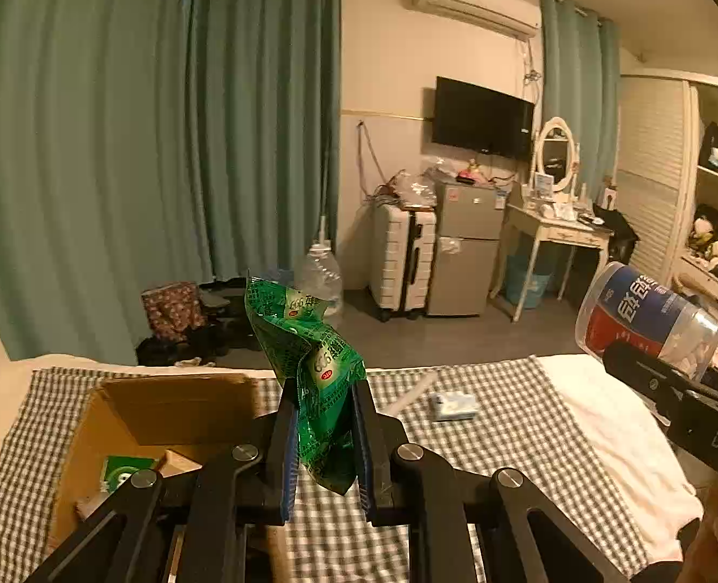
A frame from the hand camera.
Depth ordering question: the spot at pixel (x=568, y=324) in front of the small white-blue tissue pack seen at (x=453, y=405) relative to the camera? (Y/N) -> N.
Quick one: the crumpled green snack packet seen at (x=308, y=357) or the checked cloth seen at (x=526, y=422), which is farther out from the camera? -> The checked cloth.
the depth at the white tube seen at (x=413, y=395) (inches)? -> 21.0 in.
Give the depth of the open cardboard box seen at (x=122, y=422) relative to the camera. Use inches. -> 13.4 in.
